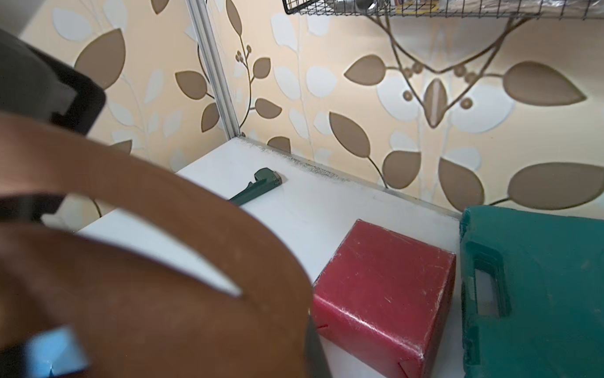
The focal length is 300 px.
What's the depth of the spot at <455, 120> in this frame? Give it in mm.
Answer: roughly 458 millimeters
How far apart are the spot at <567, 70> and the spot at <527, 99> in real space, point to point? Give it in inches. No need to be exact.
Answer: roughly 2 inches
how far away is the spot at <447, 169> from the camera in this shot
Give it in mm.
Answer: roughly 508 millimeters
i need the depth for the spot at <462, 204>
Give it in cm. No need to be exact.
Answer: roughly 52 centimeters
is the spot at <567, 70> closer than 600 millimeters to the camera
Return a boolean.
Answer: true
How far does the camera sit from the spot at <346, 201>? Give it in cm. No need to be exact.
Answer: roughly 58 centimeters
